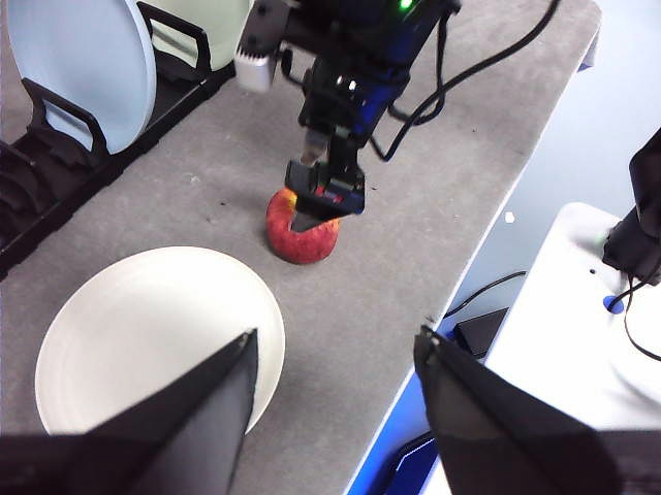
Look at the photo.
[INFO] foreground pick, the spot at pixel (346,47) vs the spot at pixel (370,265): spot at pixel (346,47)
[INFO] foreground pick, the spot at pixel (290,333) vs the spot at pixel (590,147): spot at pixel (290,333)
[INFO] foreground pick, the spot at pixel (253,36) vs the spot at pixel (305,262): spot at pixel (253,36)
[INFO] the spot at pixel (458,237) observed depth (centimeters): 49.4
